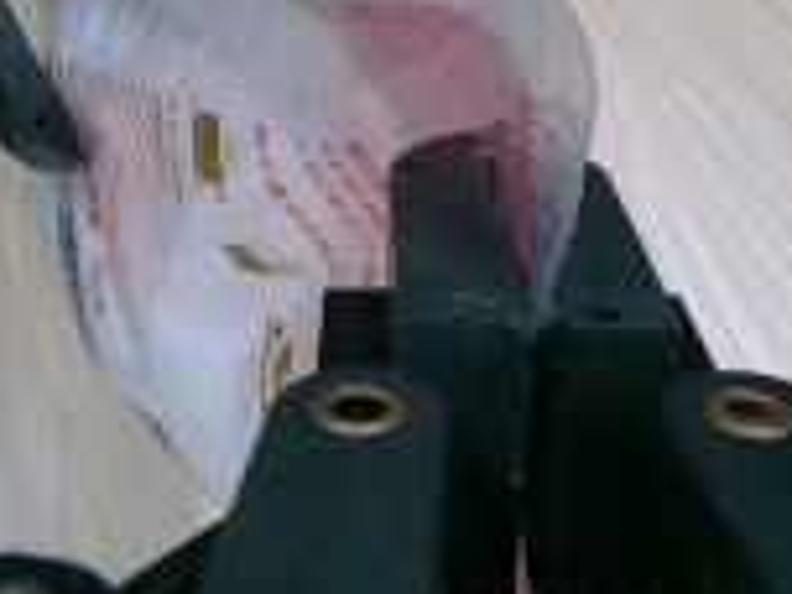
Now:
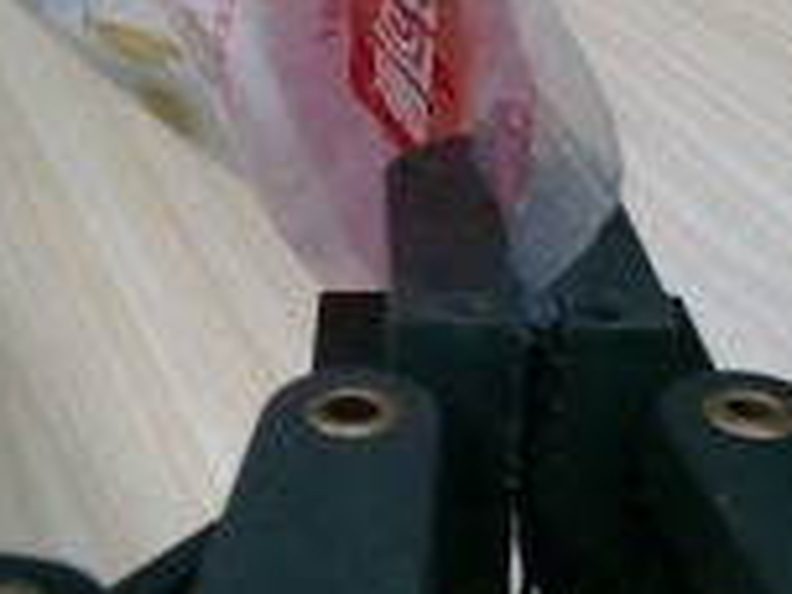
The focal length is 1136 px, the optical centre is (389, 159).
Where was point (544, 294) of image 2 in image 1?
on the gripper
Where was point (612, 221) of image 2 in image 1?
on the gripper
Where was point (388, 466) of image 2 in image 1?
on the gripper
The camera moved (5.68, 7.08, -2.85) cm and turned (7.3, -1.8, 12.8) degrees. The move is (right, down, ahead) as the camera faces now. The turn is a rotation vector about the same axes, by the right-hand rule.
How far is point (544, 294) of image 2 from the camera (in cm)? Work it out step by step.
Same point in image 1: it moves with the camera, so can't triangulate
Estimated depth ≈ 8.9 cm
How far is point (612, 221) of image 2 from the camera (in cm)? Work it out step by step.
Same point in image 1: it moves with the camera, so can't triangulate
Estimated depth ≈ 9.7 cm
